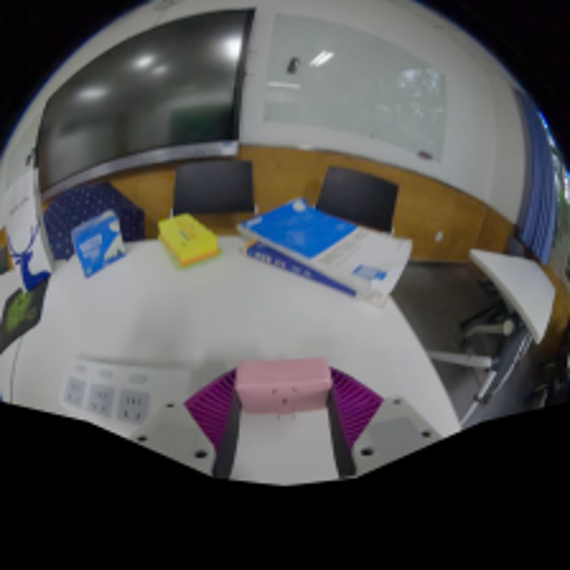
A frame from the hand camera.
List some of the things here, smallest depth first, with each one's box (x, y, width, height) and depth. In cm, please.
- white folding table: [13, 237, 448, 244], 27.3 cm
- yellow box: [158, 214, 61, 51], 36.1 cm
- blue and white book: [237, 198, 175, 107], 36.6 cm
- blue and white book: [242, 239, 114, 56], 38.7 cm
- black chair: [173, 160, 81, 56], 101.0 cm
- black chair: [316, 168, 84, 64], 109.0 cm

